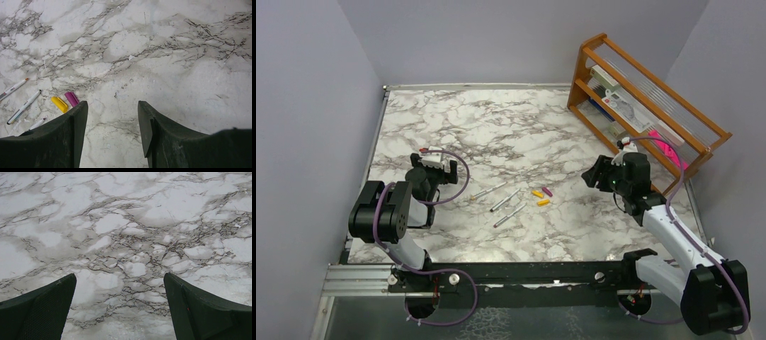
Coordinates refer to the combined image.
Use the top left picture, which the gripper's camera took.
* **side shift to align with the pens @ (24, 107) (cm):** 20.1 left
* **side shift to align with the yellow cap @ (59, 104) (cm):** 10.6 left
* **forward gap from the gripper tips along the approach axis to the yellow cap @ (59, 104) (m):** 0.075
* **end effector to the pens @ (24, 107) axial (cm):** 9.3
